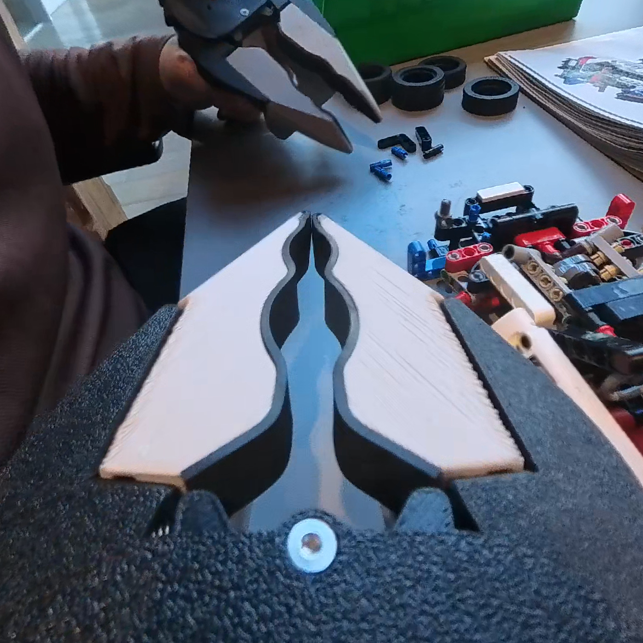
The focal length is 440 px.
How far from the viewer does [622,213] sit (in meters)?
0.227

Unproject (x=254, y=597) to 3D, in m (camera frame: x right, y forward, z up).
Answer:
(-0.007, 0.052, -0.029)

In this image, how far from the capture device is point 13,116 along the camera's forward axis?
0.749 feet

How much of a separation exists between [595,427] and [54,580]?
0.078 m

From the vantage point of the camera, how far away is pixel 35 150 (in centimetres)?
24.4

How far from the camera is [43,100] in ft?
1.134

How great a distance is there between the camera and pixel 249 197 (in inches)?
11.99

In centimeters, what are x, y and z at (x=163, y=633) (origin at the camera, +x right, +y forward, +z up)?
(-1.6, 4.9, -3.1)

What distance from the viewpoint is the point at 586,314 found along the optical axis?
6.00 inches

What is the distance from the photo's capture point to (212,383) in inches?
3.10

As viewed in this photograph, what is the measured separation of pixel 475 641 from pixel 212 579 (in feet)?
0.092

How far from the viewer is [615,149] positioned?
0.900 feet

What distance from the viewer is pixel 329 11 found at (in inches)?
13.80

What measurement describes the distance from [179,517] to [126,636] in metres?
0.014

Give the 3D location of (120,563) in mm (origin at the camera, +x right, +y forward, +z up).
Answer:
(-23, 54, -26)
